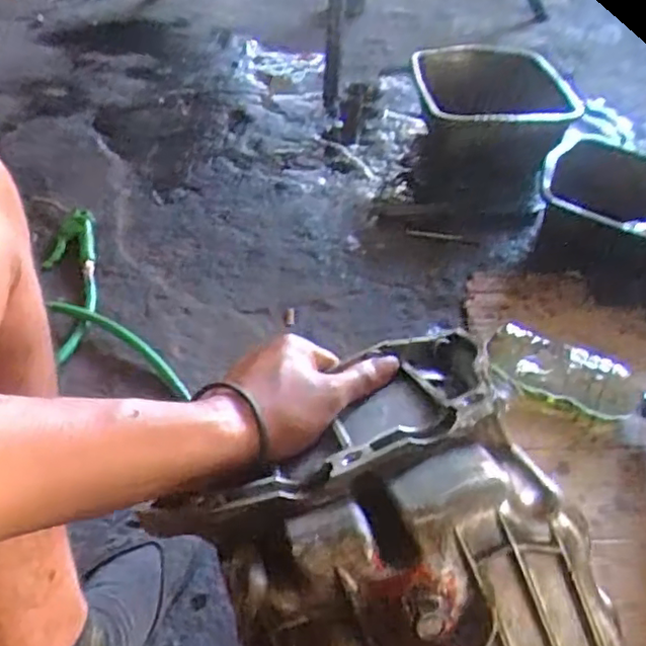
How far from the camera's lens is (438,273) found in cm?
99.8

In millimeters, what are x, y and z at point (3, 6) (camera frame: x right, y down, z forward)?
(-856, -848, 1736)

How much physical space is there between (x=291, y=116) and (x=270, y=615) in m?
1.25

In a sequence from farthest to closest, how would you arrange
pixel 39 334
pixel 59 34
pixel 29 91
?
1. pixel 59 34
2. pixel 29 91
3. pixel 39 334

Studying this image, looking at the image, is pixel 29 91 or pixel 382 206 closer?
pixel 382 206

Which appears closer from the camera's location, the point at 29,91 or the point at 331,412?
the point at 331,412

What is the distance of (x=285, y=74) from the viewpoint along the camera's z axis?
5.285 feet

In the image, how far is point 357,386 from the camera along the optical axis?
1.368 feet

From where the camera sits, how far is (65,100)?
1.41 metres

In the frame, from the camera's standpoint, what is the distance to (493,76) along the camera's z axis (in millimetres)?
1342

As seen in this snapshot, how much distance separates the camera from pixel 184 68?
1.54 m

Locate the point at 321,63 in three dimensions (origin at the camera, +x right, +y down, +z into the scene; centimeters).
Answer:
(-0.4, -64.5, 160.8)

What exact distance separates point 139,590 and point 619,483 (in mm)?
538

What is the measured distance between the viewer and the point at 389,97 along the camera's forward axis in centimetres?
152.1

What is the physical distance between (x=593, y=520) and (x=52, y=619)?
553mm

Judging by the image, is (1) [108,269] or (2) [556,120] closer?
(1) [108,269]

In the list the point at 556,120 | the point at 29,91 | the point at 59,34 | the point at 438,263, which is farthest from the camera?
the point at 59,34

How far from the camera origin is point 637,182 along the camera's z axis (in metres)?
1.13

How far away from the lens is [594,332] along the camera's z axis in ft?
3.03

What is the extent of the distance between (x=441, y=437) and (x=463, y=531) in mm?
55

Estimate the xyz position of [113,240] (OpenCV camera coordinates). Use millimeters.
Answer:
(-362, -143, 1122)

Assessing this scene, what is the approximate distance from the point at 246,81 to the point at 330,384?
125.3cm

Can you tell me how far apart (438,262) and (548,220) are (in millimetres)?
221
